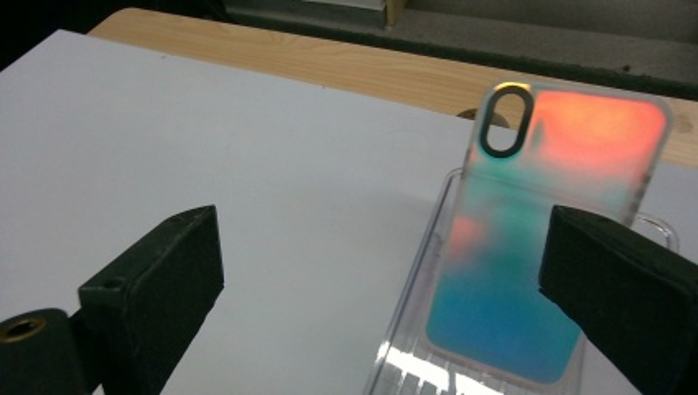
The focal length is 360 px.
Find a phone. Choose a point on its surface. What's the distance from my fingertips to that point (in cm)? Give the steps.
Where the fingertips would meet: at (376, 217), depth: about 11.2 cm
Phone: at (575, 160), depth: about 15.3 cm
Forward = object depth - fingertip depth = 15.3 - 11.2 = 4.1 cm
Right of the fingertips: about 8.9 cm
Down from the fingertips: about -2.2 cm
Distance = sqrt(forward^2 + right^2 + down^2) = sqrt(4.1^2 + 8.9^2 + (-2.2)^2) = 10.0 cm
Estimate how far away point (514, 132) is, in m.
0.277
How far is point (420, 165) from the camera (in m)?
0.277
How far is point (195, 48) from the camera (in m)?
0.445
